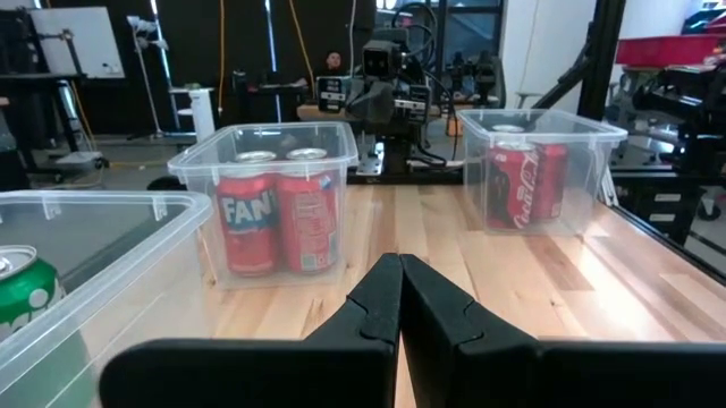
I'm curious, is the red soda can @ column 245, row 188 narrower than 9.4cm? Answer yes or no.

yes

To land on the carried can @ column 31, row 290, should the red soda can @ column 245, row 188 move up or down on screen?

down

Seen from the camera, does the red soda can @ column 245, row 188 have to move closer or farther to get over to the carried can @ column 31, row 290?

closer

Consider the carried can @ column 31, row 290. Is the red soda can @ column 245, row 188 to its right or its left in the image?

right

